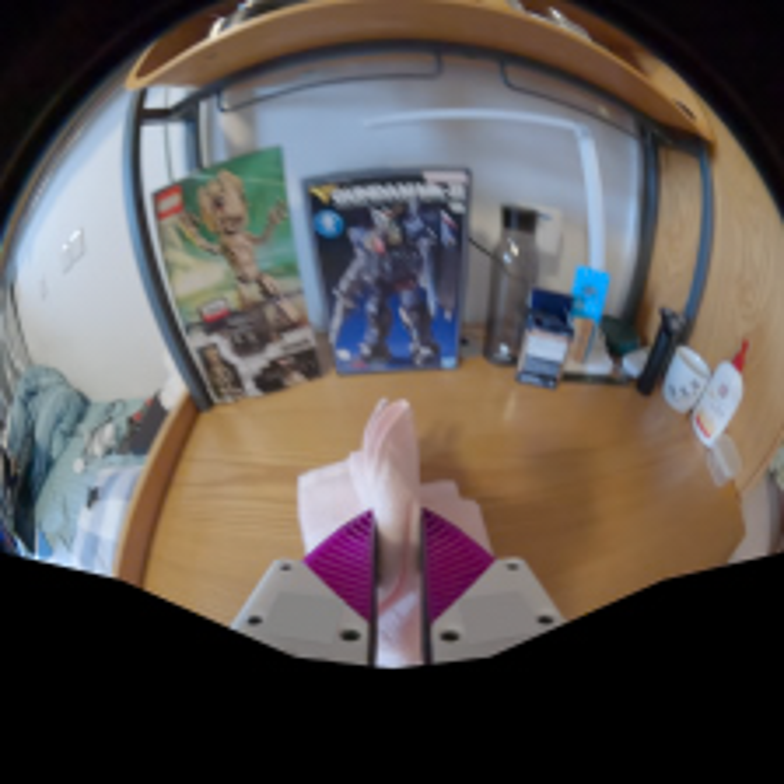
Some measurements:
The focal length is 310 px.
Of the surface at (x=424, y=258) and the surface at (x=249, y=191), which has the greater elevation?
The surface at (x=249, y=191).
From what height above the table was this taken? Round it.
0.31 meters.
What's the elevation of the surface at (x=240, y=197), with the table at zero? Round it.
0.31 meters.
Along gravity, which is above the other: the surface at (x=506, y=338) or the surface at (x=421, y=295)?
The surface at (x=421, y=295).
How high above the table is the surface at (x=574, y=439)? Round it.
0.00 meters.
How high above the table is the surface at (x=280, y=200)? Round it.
0.29 meters.
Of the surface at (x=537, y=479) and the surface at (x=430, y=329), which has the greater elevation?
The surface at (x=430, y=329).
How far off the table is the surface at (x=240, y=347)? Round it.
0.09 meters.
